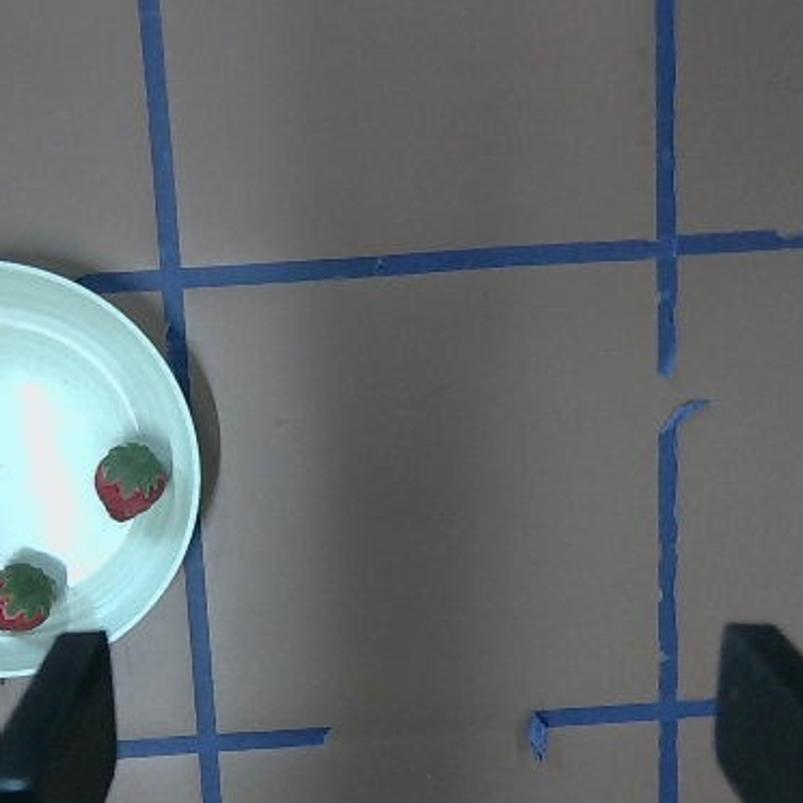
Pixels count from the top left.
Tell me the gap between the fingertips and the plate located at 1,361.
About 37.1 centimeters.

